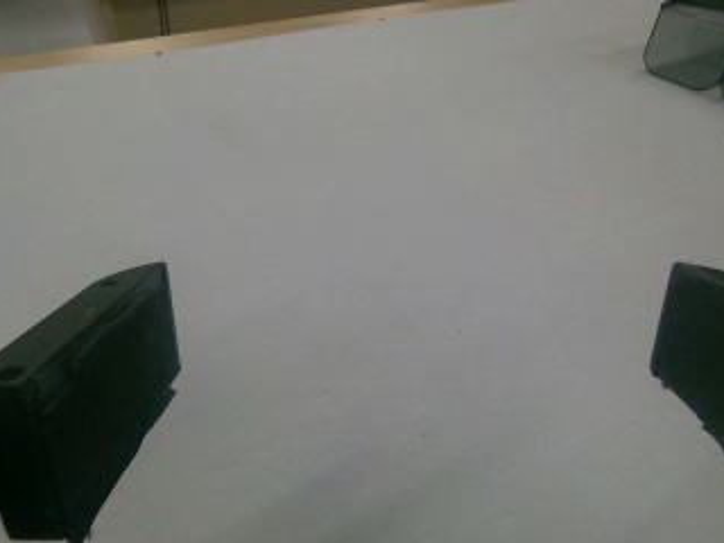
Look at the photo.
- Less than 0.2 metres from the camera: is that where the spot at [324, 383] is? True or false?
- True
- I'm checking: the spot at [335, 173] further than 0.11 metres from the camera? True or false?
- True
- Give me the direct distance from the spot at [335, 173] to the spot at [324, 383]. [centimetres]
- 13.4 centimetres
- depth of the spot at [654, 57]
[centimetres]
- 38.8 centimetres
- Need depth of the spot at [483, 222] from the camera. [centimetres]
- 22.8 centimetres
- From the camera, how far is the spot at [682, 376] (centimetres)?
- 8.6 centimetres
